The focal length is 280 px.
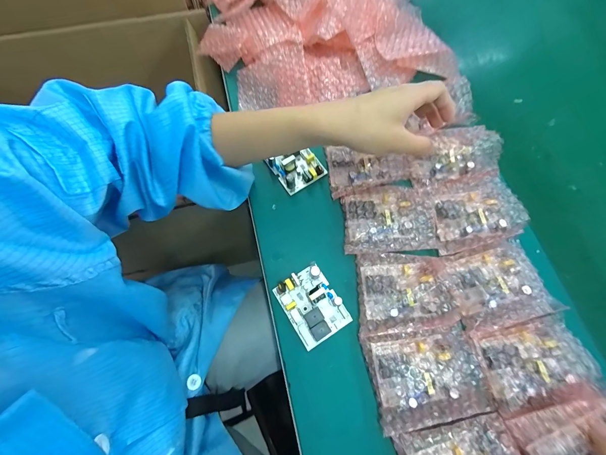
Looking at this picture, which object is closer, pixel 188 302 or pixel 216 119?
pixel 216 119

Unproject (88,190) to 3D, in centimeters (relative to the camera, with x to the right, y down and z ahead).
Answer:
(-19.2, -3.3, 25.4)

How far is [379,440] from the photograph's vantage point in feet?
0.96

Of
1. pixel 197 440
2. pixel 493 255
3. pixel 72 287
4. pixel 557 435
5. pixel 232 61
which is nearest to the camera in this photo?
pixel 72 287

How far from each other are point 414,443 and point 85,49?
0.81 metres

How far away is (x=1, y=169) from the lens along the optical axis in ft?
0.61

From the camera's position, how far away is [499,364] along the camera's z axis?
294 mm

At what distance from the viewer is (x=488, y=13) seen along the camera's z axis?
0.88 metres

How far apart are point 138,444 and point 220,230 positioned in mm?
308

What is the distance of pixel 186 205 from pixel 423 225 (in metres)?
0.31

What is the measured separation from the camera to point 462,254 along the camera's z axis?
0.35m

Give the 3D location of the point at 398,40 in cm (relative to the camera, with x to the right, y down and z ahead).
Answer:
(15.2, -29.7, 45.3)

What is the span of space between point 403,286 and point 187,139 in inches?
10.69

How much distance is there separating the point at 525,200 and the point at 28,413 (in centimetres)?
60.6

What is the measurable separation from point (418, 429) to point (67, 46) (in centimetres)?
81.8

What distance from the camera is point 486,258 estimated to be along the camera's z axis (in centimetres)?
33.6

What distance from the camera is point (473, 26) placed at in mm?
913

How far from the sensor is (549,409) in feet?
0.88

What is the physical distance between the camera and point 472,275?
0.33 metres

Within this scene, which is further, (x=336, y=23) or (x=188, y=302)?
(x=188, y=302)

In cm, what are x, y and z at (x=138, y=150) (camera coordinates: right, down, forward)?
(-16.3, -7.6, 28.0)

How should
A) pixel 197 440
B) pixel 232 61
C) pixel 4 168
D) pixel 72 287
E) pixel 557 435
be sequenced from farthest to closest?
pixel 232 61, pixel 197 440, pixel 557 435, pixel 72 287, pixel 4 168

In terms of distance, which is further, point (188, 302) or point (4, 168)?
point (188, 302)
